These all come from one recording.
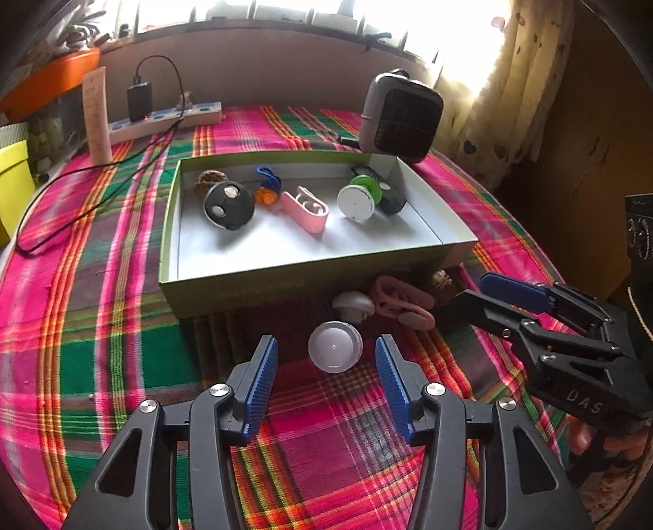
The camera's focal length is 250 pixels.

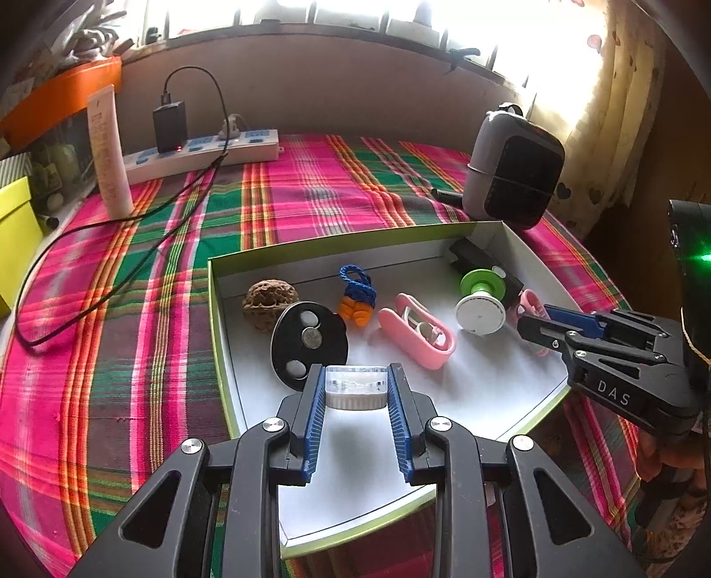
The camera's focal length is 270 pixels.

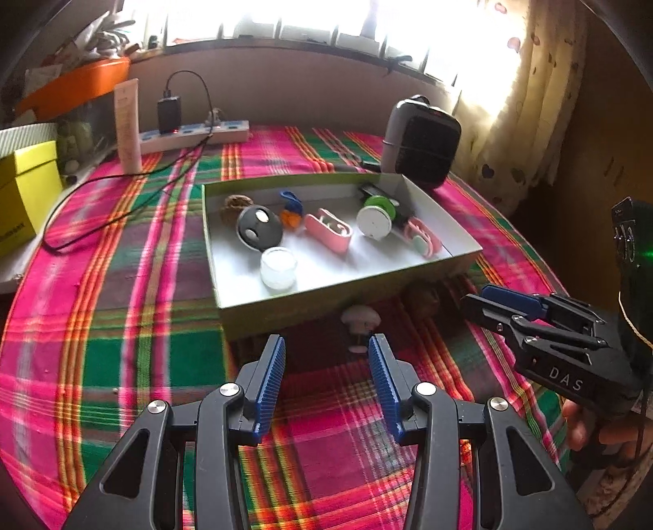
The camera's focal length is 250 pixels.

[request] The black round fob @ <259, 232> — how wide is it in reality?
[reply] 4.2cm
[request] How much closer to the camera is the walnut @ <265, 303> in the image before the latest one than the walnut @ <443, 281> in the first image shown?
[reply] 2.3cm
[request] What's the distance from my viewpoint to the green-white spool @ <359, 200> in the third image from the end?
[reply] 21.0cm
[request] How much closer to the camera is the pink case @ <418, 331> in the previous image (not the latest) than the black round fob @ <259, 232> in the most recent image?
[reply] 4.7cm
